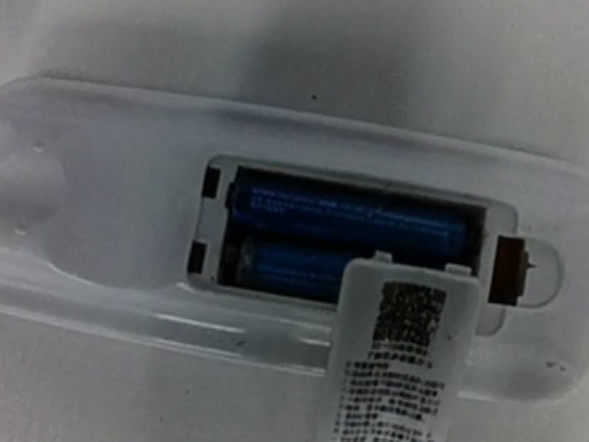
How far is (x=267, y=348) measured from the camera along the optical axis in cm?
11.1

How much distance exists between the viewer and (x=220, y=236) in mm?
108

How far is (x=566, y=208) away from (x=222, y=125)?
0.077 meters

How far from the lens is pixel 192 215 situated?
108 millimetres

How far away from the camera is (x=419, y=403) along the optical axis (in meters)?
0.104

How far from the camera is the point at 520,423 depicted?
12.1cm

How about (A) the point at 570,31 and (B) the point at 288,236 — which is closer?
(B) the point at 288,236

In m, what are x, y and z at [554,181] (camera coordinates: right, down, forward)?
(0.057, -0.009, 0.125)

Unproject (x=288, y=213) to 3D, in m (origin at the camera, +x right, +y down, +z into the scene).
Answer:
(-0.001, -0.001, 0.108)

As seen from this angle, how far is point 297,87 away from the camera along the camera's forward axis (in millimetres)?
132

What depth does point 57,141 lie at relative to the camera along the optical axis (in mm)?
112

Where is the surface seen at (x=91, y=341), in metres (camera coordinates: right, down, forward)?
(-0.045, 0.026, 0.128)

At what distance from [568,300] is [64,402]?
0.353 feet

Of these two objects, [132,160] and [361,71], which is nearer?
[132,160]

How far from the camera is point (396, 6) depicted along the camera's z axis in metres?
0.134

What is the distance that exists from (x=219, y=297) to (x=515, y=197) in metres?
0.065

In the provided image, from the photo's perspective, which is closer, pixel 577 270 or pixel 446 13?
pixel 577 270

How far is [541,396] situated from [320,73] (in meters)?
0.085

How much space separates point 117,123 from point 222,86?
0.028m

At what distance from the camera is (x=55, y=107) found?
0.120 metres

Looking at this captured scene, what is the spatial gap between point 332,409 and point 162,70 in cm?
8.2
